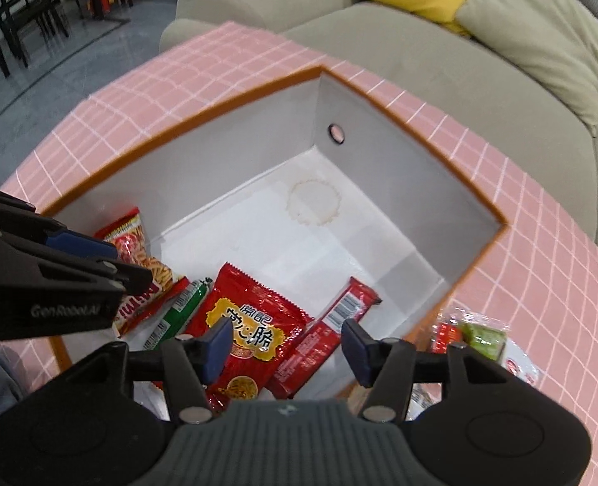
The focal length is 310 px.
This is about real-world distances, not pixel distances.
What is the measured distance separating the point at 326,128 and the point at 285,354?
0.22m

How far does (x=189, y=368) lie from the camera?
7.4 cm

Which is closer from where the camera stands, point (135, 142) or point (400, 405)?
point (400, 405)

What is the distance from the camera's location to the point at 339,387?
237 mm

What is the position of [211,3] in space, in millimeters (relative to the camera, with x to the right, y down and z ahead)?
(-189, -537, 526)

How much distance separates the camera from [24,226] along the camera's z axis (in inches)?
4.47

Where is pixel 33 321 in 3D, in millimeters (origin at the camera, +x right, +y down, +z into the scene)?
(-77, 22, 64)

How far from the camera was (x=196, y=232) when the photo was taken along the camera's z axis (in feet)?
0.97

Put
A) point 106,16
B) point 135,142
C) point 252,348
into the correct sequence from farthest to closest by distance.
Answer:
point 106,16, point 135,142, point 252,348

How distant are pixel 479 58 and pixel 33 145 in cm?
155.2

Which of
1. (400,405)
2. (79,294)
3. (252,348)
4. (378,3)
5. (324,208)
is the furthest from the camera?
(378,3)

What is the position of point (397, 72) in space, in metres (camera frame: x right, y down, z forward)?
(0.170, -0.290, 0.458)

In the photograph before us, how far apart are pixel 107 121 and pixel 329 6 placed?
1.932 feet

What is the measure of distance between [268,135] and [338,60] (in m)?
0.28

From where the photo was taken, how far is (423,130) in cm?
39.0

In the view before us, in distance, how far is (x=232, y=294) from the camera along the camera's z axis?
0.821 ft

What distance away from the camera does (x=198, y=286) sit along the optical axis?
0.822 ft

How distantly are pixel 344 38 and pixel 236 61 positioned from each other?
0.753ft

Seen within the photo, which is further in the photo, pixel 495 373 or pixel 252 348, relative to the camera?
pixel 252 348

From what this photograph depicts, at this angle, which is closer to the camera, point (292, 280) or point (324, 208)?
point (292, 280)

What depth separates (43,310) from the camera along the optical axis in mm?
67

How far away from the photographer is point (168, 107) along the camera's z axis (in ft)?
1.26

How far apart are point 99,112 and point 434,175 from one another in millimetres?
468
